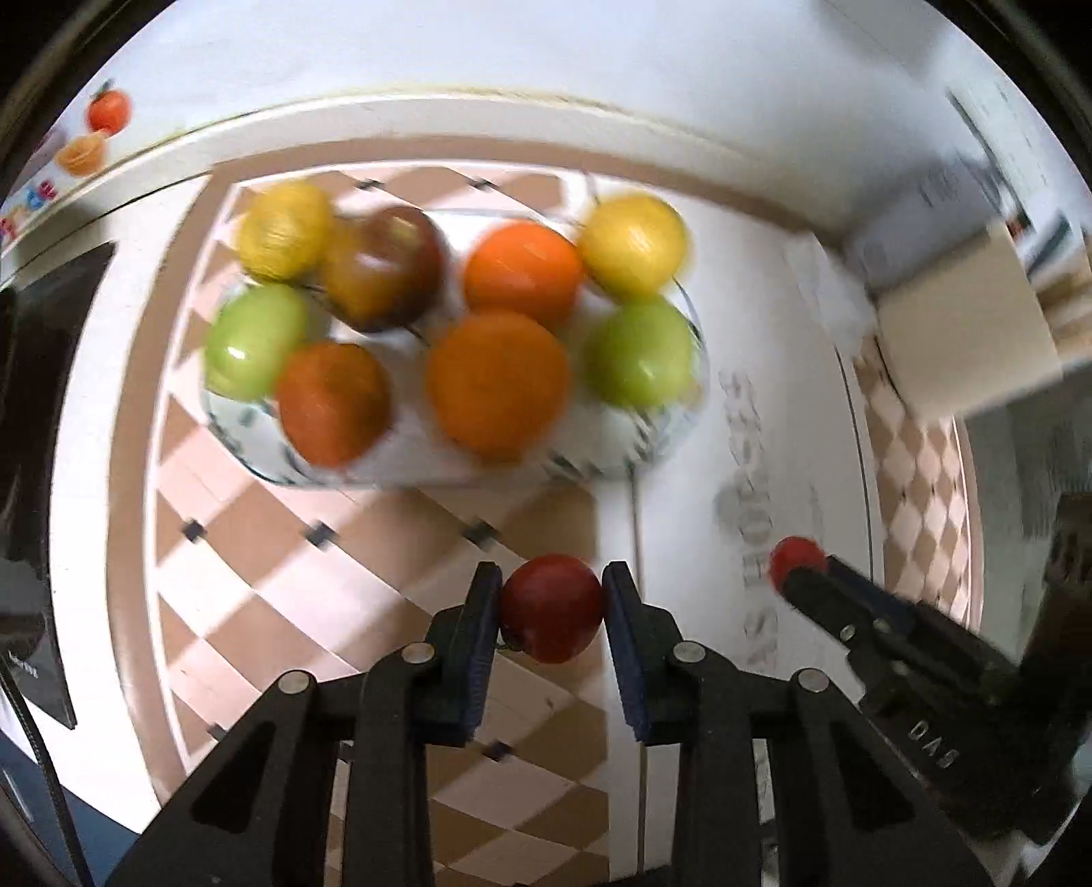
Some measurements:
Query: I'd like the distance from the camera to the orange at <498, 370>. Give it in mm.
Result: Approx. 163 mm.
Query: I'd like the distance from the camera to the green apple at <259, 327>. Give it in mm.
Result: Approx. 143 mm.
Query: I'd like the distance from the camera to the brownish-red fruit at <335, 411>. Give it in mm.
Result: Approx. 147 mm.
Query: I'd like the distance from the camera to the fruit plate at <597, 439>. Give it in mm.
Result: Approx. 214 mm.
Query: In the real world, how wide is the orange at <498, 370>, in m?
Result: Approx. 0.060 m.
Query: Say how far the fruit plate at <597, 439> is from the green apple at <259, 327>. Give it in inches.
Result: Approx. 6.8 in.
